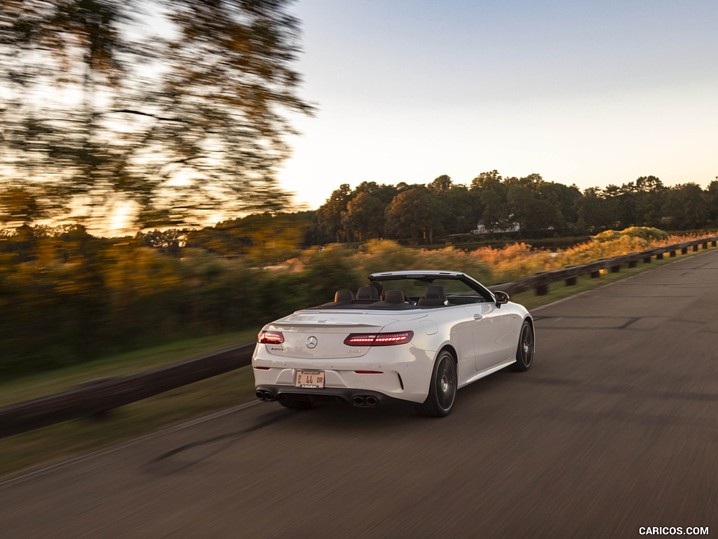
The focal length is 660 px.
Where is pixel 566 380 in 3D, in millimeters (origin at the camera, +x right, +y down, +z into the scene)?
(2351, 1249, 7434)

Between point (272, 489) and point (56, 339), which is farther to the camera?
point (56, 339)

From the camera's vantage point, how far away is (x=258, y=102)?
11711mm

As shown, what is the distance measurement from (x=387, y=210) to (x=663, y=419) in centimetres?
6229

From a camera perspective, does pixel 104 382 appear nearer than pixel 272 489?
No

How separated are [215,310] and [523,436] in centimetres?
853

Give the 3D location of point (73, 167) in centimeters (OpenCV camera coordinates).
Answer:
(-434, -155, 998)

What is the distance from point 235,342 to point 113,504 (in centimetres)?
734

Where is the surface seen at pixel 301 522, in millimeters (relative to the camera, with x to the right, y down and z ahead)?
(-330, 1440, 3746)

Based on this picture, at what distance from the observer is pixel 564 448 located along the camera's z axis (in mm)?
4926

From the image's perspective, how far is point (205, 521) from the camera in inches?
150

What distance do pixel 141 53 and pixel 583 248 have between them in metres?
34.2

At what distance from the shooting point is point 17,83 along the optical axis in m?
9.74

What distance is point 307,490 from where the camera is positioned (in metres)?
4.28

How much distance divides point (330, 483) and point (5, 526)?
6.47 feet

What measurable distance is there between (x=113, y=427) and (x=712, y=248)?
48.2 metres

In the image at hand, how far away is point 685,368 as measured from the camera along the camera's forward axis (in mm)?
7742

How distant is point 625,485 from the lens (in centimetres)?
411

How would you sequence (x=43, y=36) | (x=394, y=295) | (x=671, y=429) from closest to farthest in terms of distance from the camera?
1. (x=671, y=429)
2. (x=394, y=295)
3. (x=43, y=36)

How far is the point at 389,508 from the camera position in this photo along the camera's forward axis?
390 centimetres

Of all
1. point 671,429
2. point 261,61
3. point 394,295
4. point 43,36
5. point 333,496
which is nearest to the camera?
point 333,496

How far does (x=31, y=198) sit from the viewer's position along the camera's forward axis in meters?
9.71

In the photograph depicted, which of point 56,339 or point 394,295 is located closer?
point 394,295
